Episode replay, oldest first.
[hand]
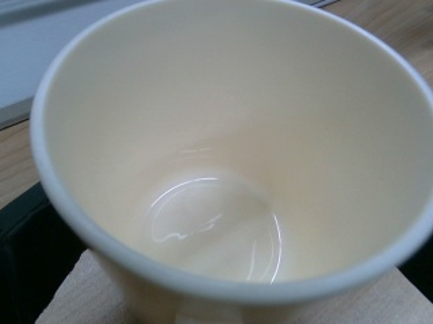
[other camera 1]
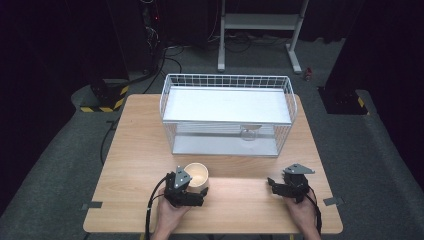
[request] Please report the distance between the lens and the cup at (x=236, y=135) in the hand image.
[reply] around 122 millimetres
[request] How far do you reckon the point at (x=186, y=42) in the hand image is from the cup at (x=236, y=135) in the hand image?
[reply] around 44 millimetres
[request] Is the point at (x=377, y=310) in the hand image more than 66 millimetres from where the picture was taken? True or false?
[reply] true
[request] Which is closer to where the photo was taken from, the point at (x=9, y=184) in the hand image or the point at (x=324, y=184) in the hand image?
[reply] the point at (x=324, y=184) in the hand image
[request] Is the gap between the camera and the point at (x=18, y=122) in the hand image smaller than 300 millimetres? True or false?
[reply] true
